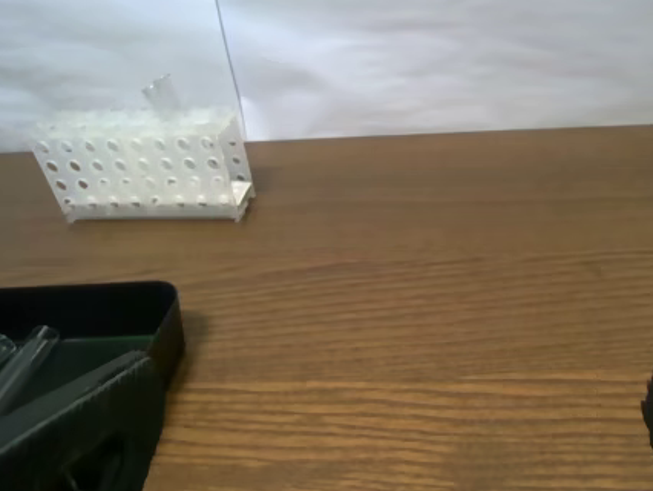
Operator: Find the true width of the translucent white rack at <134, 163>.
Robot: 0.100 m.
